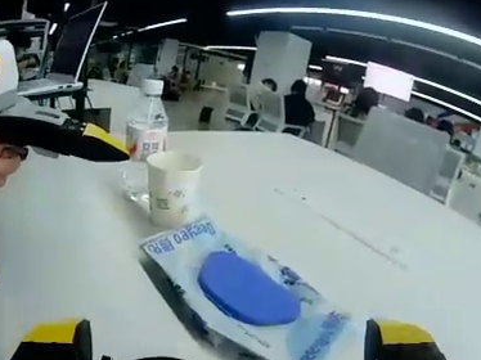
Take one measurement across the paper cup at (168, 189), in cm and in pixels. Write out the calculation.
Real size ≈ 6.1 cm
Endpoints: (148, 189), (198, 189)
Size in the image = 198 - 148 = 50 px
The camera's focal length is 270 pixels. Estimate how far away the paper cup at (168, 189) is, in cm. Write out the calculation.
Distance = focal length · real size / size in the image = 270 · 6.1 / 50 = 32.9 cm
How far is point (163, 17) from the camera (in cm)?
455.8
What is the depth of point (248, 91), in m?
3.40
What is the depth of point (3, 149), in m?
0.18
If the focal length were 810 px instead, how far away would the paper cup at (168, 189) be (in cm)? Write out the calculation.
Distance = focal length · real size / size in the image = 810 · 6.1 / 50 = 98.8 cm
